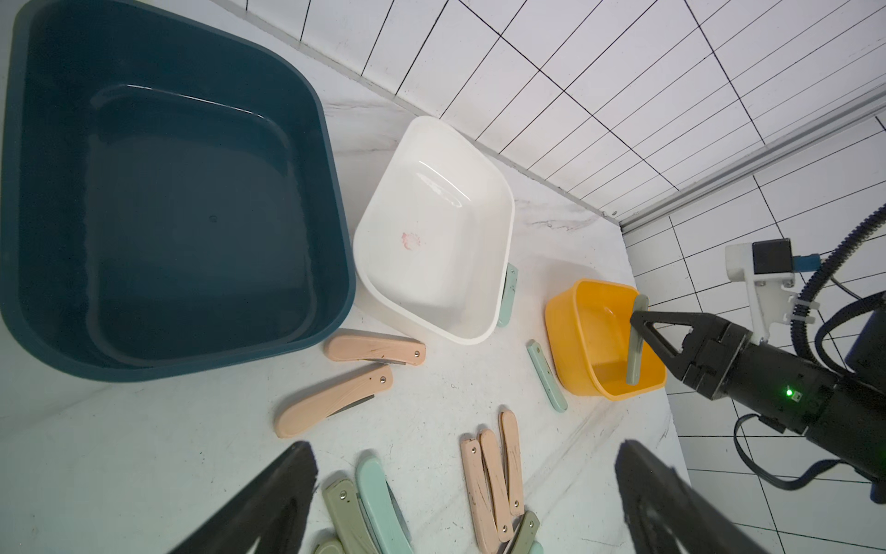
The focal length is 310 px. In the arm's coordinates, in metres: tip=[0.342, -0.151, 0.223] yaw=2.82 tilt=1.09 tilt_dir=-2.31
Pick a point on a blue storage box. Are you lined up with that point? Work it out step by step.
Blue storage box: pixel (176, 262)
Where the gripper would land, going straight down: (293, 451)
Offset right in the picture ≈ -0.106 m
Offset up in the picture ≈ 0.116 m
Picture right, in the arm's axes = (cos(yaw), sin(yaw)) = (cos(2.82), sin(2.82)) = (-0.949, 0.316)
Picture up, in the arm's axes = (-sin(yaw), cos(yaw)) = (-0.316, -0.949)
Move = offset right · picture right + offset up · picture up = -0.106 · (-0.949, 0.316) + 0.116 · (-0.316, -0.949) = (0.064, -0.144) m
New position = tip + move = (0.342, -0.151) + (0.064, -0.144) = (0.406, -0.295) m
Length of the move = √(0.064² + (-0.144)²) = 0.158 m
Lined up (within 0.02 m)? 0.158 ≥ 0.02, so no
